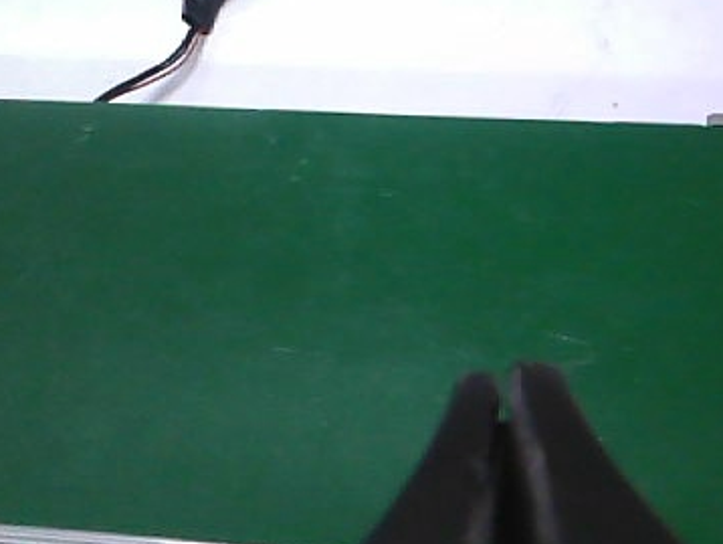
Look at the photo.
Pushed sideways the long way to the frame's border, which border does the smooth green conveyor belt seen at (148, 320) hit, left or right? Right
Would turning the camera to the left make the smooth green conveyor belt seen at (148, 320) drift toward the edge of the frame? No
